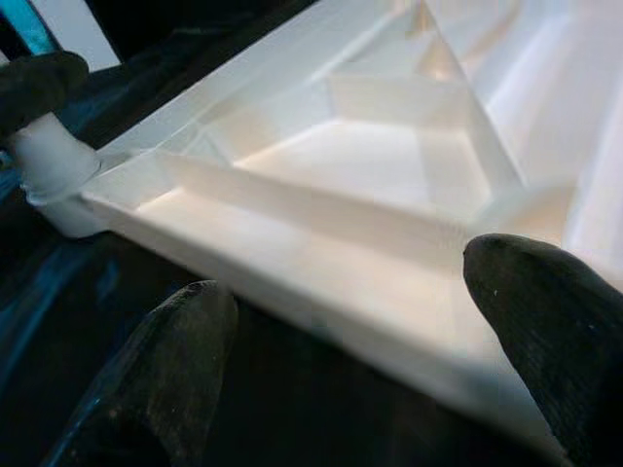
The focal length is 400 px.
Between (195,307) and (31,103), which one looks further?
(31,103)

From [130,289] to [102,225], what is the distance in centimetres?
6.6

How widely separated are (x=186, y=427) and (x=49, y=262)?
0.255 metres

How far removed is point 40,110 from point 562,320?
273mm

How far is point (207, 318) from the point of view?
8.5 centimetres

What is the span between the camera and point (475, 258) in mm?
97

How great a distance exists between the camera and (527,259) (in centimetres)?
7.9

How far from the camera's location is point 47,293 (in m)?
0.247

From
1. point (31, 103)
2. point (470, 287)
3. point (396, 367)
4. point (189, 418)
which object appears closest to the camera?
point (189, 418)

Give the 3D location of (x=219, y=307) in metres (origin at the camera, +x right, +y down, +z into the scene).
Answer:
(-0.021, 0.018, 0.092)

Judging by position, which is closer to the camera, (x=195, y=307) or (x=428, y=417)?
(x=195, y=307)

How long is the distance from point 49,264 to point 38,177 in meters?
0.060

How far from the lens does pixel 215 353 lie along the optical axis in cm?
8.5

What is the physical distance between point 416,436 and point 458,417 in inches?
0.58

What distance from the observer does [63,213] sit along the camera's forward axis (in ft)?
0.857

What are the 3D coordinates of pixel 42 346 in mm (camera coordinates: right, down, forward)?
(-147, 65, 216)

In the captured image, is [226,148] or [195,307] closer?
[195,307]

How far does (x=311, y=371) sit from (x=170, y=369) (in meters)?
0.091

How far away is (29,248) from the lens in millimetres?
287

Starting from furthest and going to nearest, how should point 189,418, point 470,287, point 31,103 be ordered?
point 31,103 > point 470,287 > point 189,418

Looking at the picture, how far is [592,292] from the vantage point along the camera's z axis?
0.220 feet

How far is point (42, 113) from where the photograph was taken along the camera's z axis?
9.21 inches

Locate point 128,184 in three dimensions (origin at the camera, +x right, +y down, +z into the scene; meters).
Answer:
(-0.121, -0.029, 0.260)
